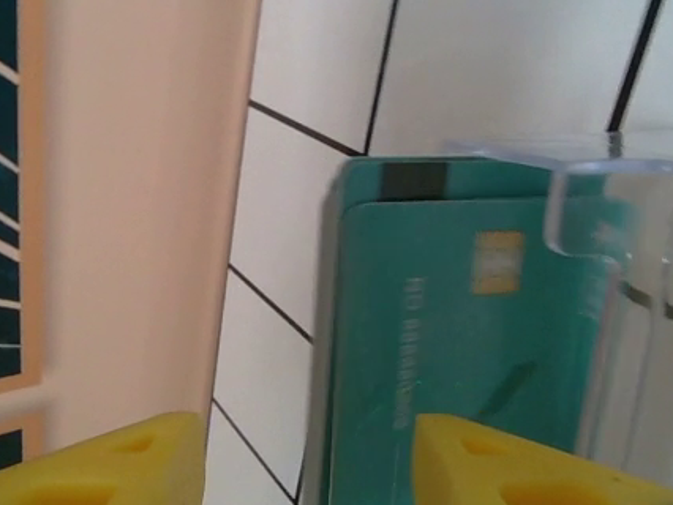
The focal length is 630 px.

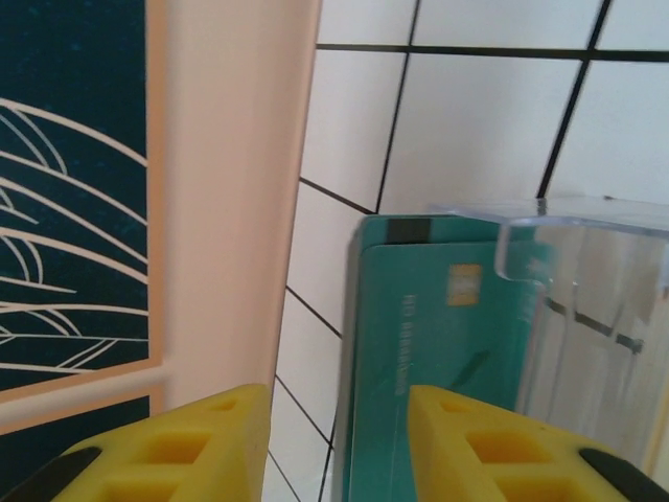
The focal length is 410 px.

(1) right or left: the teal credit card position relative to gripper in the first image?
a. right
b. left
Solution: a. right
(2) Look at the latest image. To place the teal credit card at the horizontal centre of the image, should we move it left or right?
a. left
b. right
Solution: a. left
